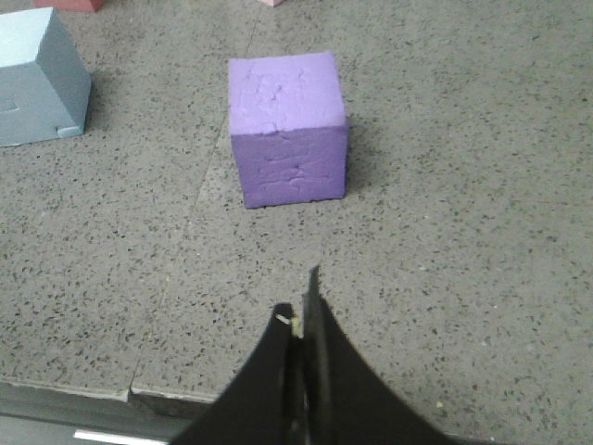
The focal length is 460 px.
Is the distance from the camera to the point at (341, 298) smaller than the distance from the camera to the point at (509, 402)? (yes/no) -> no
Camera distance of the point at (292, 291)? Round it. -> 23 centimetres
depth of the point at (310, 137)
Round it. -> 23 centimetres
For this image, determine the depth of the point at (324, 167). Round it. -> 24 centimetres
